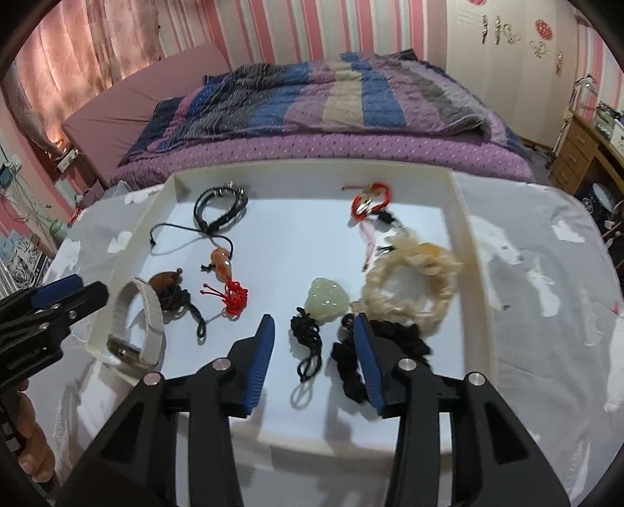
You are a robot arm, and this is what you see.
How far does the camera sit from the pale green jade pendant at [326, 300]? 170 mm
Say the depth of the red tassel at [236, 299]. 180 mm
what depth is the shallow white tray at [462, 218] at 179 mm
Judging from the image, how far is the shallow white tray at [462, 218] from the red tassel at [236, 299]? 202 mm
Could you estimate how far the point at [158, 197] is from the camera? 238 mm
Guess how far the point at [333, 414] is from the lens. 133 mm
Depth ordering question: the point at [477, 110] in front of the point at [194, 329] relative to the camera? Write 1 for yes and 0 for no. 0
